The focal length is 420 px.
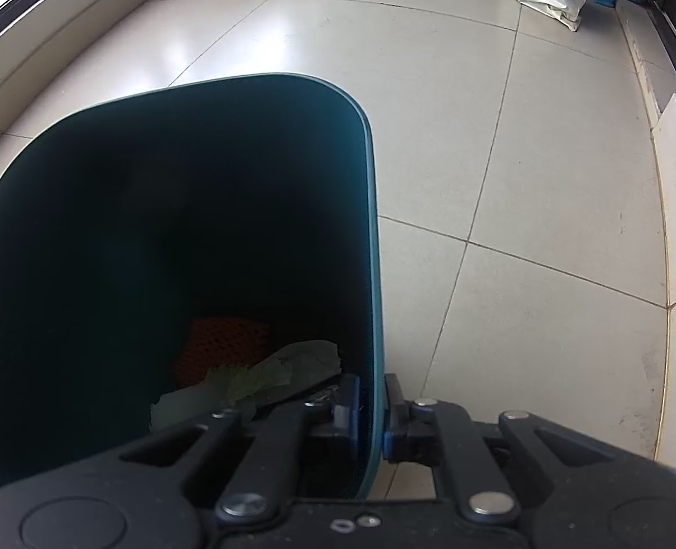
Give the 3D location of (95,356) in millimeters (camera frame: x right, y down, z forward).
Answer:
(-167, 54, 249)

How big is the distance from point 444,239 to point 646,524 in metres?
0.454

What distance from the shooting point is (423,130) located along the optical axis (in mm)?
576

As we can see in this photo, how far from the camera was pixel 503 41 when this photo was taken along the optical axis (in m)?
0.705

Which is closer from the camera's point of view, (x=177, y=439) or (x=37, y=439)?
(x=177, y=439)

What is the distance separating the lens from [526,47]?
0.695 meters

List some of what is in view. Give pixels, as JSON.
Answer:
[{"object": "orange net", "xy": [227, 344]}]

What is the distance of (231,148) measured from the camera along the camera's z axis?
0.217m

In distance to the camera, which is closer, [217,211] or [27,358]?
[27,358]

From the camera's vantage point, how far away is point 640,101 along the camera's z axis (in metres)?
0.608

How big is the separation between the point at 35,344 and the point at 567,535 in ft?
0.865

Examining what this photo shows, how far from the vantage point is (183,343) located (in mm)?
386

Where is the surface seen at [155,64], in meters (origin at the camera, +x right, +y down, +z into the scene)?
(-0.396, -0.446, 0.753)

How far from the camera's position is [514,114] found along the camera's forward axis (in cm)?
58.9

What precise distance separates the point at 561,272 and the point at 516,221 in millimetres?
86

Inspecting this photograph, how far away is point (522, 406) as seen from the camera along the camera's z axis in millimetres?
380

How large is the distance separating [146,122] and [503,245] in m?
0.408

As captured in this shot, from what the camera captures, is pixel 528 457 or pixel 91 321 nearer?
pixel 528 457
